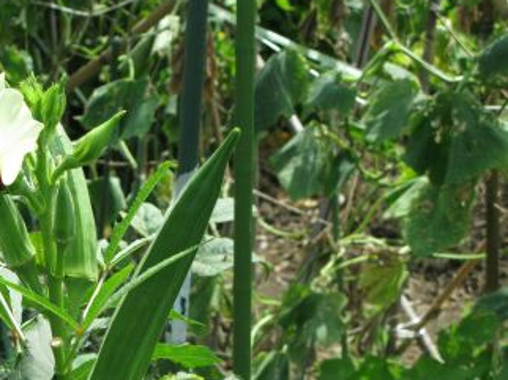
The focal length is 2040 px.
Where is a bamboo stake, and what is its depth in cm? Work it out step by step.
Pixel: (493, 232)
Edge pixels: (493, 292), (494, 171)
Size in pixels = √((494 - 493)² + (292 - 171)²) = 121 px
Physical size ≈ 13.7 cm
Depth = focal length × physical size / size in pixels = 2040 × 13.7 / 121 = 231.0 cm
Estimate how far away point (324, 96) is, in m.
1.945
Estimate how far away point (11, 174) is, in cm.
111.8
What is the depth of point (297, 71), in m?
1.920
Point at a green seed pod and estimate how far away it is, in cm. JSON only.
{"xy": [158, 287], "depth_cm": 119.7}
